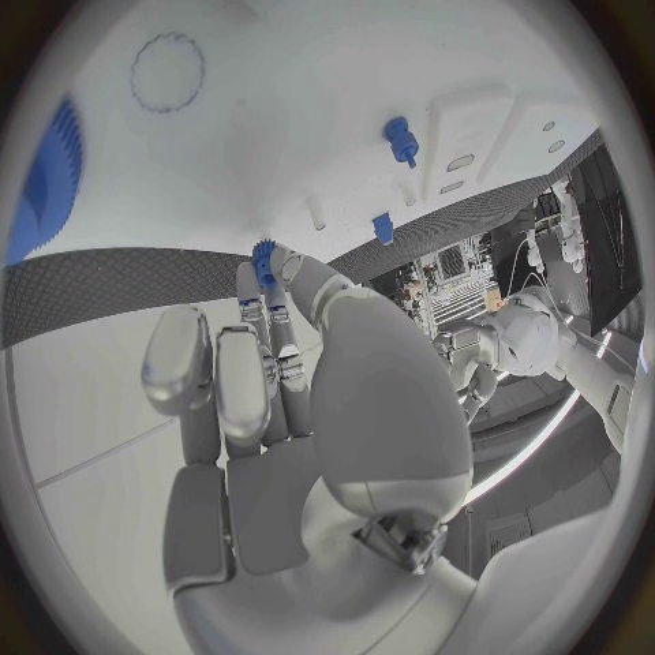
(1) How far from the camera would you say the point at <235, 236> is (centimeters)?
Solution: Approximately 13.5 cm
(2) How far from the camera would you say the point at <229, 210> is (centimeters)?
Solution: Approximately 10.4 cm
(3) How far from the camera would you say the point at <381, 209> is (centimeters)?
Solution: Approximately 17.3 cm
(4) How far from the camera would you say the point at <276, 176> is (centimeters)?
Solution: Approximately 9.3 cm
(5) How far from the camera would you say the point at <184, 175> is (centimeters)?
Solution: Approximately 6.3 cm
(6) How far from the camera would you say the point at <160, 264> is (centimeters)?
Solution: Approximately 11.8 cm
